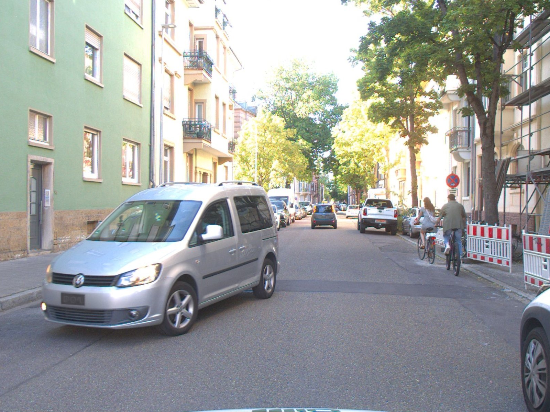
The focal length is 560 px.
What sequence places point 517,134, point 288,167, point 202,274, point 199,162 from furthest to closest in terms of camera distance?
1. point 288,167
2. point 199,162
3. point 517,134
4. point 202,274

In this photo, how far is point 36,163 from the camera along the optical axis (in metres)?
14.5

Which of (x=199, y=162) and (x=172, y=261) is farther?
(x=199, y=162)

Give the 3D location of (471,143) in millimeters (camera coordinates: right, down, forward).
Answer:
(10413, -3143, 29519)

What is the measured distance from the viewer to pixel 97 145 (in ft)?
59.7

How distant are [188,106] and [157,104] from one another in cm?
534

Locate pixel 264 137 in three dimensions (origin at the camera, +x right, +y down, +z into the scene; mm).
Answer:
(-1085, -6850, 58332)

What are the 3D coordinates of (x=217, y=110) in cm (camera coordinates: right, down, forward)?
(-332, -528, 3202)

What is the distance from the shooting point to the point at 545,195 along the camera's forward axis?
14468 millimetres

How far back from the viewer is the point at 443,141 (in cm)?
3796

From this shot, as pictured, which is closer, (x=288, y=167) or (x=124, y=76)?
(x=124, y=76)

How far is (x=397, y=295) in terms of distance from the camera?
31.3ft

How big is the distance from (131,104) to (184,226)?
1323cm

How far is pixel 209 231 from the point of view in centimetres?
731

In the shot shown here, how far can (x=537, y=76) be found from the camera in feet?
66.4

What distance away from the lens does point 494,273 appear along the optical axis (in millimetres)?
13032

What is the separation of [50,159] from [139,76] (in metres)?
7.90

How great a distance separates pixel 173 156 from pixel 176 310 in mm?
20647

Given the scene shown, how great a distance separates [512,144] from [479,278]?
1269 cm

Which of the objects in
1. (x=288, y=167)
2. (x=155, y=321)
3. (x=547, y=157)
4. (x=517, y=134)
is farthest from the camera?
(x=288, y=167)

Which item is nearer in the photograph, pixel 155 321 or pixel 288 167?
pixel 155 321

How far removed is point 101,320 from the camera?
6238 millimetres

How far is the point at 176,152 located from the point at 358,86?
10.9m
